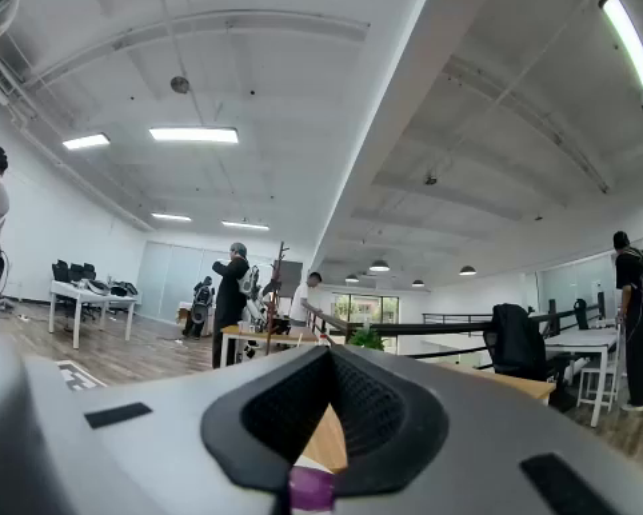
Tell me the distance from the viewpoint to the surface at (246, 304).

I'd say 94.6 inches.

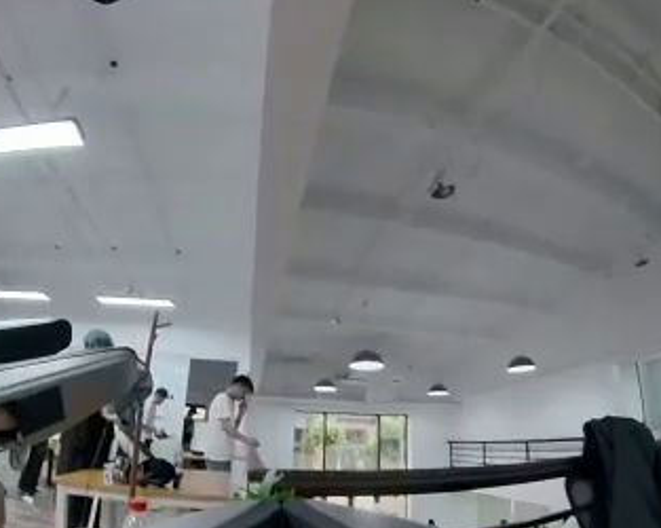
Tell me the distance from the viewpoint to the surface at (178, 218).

I'd say 150.9 inches.

